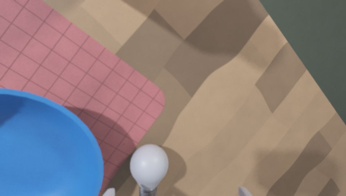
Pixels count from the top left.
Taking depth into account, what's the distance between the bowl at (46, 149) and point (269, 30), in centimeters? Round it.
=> 21 cm
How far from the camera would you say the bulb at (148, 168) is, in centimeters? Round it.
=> 11 cm
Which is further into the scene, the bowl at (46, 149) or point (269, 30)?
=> Point (269, 30)
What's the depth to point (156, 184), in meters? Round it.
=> 0.12 m
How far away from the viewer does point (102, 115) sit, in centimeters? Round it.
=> 12 cm
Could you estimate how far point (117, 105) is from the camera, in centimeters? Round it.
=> 13 cm
